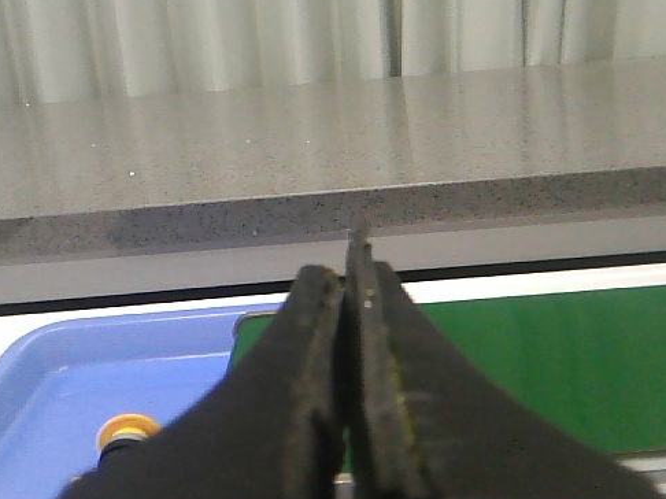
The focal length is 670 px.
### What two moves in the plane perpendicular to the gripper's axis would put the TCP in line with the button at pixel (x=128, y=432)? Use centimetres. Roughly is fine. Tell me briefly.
Move the gripper 12 centimetres left and 21 centimetres down.

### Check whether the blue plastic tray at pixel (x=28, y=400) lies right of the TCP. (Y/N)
N

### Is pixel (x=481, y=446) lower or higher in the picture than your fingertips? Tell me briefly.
Pixel (x=481, y=446) is lower in the picture.

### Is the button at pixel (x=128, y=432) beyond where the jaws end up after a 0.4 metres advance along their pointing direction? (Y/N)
N

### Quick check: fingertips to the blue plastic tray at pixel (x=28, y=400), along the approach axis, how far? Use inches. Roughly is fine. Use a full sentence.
The forward offset of the blue plastic tray at pixel (x=28, y=400) from the gripper's fingertips along the gripper's axis is 11 inches.

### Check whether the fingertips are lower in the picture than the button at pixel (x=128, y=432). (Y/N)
N.

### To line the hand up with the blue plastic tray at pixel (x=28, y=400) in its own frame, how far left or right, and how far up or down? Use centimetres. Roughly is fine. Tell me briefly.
Shift 22 centimetres left and 26 centimetres down.

